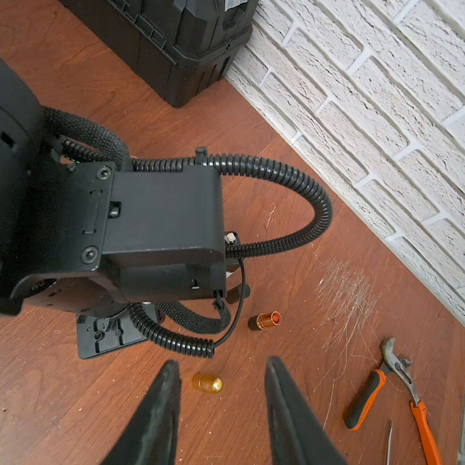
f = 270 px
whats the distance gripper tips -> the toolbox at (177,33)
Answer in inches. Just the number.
17.6
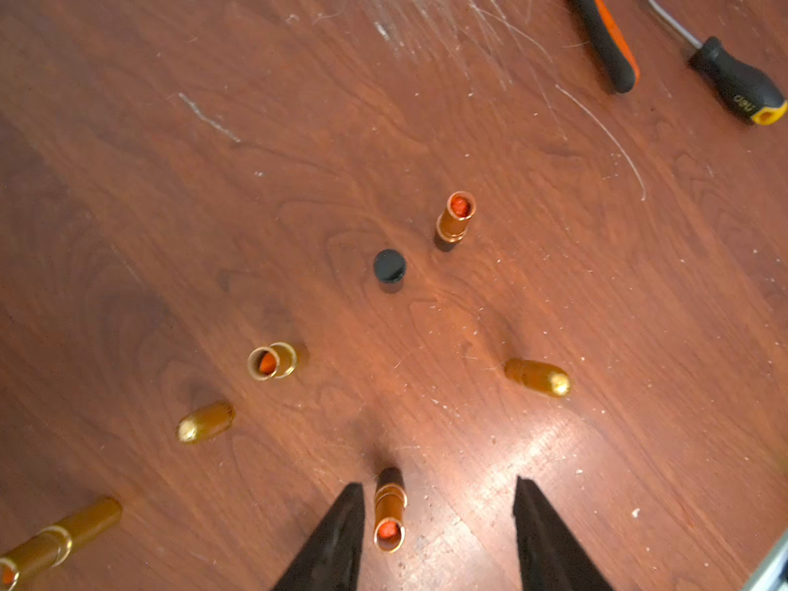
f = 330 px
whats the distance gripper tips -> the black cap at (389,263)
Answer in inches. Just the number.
5.3
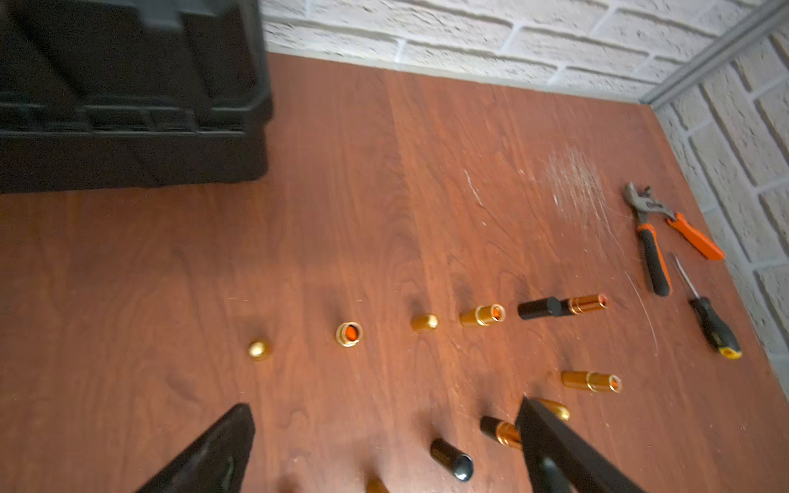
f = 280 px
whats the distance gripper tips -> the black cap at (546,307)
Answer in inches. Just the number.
11.1
